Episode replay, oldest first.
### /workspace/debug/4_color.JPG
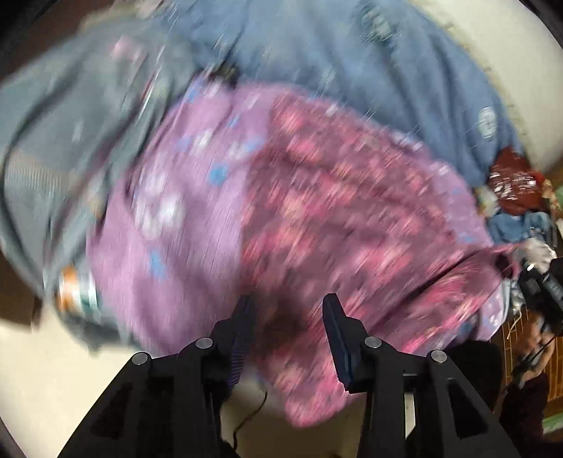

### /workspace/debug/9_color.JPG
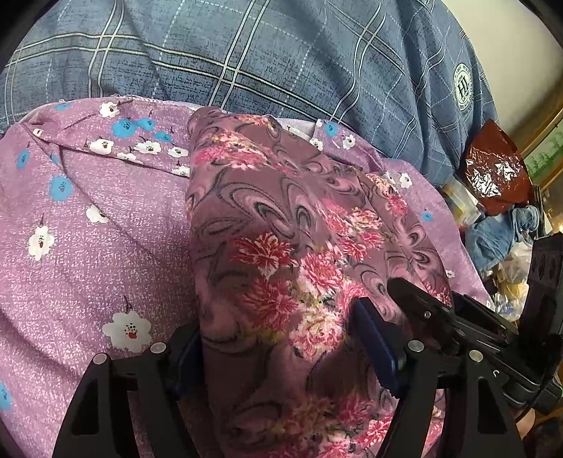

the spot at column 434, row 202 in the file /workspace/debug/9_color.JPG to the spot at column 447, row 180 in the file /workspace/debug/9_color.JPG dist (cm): 28.8
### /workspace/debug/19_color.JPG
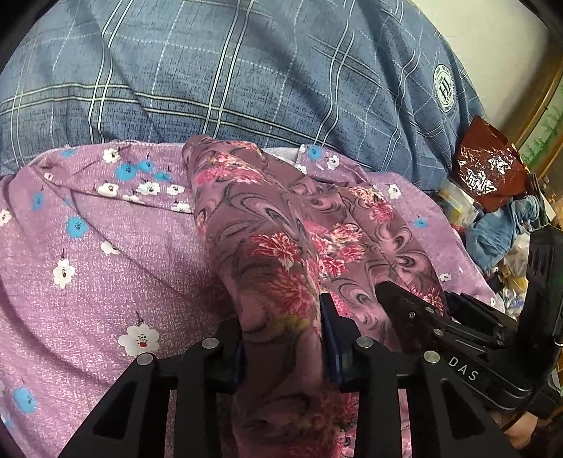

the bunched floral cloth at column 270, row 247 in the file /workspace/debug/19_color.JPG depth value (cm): 10.2
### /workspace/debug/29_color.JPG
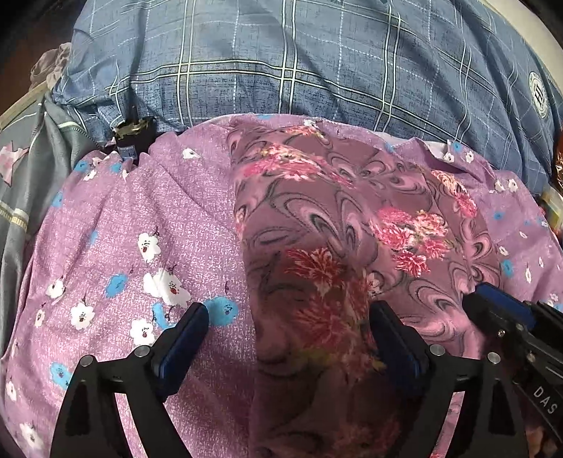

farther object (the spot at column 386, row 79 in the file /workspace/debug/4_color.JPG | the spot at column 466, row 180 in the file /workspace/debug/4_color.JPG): spot at column 466, row 180 in the file /workspace/debug/4_color.JPG
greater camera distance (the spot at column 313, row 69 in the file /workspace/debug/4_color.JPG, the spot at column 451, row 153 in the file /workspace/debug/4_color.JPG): spot at column 451, row 153 in the file /workspace/debug/4_color.JPG
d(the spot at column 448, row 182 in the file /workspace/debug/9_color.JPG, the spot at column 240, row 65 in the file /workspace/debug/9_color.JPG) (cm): 69.3
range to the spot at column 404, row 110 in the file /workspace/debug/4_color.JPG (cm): 45.3
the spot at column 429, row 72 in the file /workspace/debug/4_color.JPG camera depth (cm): 39.0
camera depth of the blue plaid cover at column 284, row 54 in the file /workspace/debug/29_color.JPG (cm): 32.3
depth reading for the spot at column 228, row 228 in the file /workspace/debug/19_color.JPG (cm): 10.8
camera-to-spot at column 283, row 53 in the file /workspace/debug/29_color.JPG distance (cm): 32.2
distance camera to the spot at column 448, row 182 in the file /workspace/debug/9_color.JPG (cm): 57.8
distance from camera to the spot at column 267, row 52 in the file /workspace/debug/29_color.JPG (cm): 32.0
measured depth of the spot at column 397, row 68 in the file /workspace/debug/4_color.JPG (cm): 38.8
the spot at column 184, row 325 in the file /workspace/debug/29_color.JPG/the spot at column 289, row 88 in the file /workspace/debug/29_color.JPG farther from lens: spot at column 289, row 88 in the file /workspace/debug/29_color.JPG
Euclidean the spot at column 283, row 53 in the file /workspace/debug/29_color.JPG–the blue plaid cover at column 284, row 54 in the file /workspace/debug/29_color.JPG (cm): 0.3
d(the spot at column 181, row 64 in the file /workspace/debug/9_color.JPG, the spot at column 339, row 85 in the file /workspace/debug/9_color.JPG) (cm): 22.3
